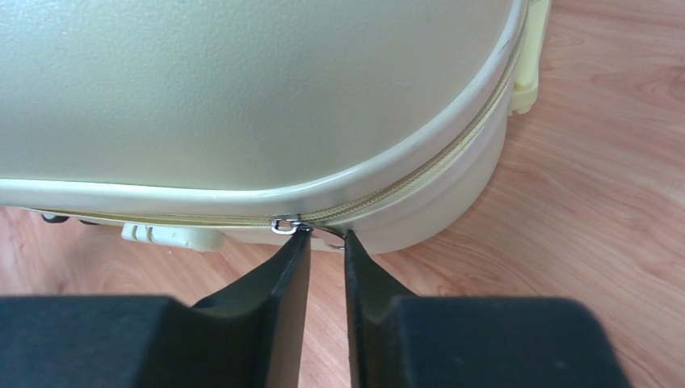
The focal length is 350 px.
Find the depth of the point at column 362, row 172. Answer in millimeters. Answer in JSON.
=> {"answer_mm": 108}
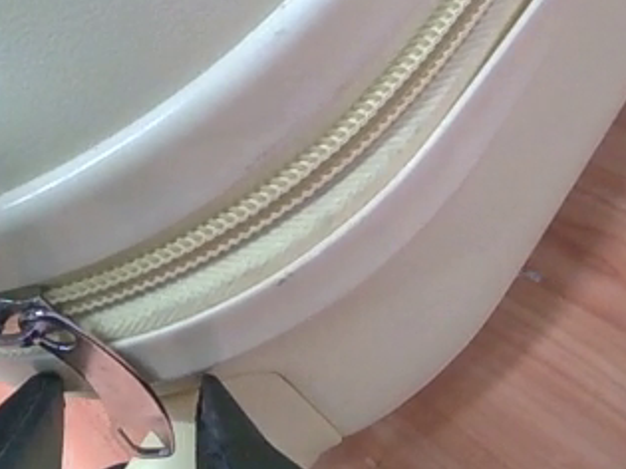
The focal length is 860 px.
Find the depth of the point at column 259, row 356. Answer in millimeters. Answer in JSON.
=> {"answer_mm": 151}
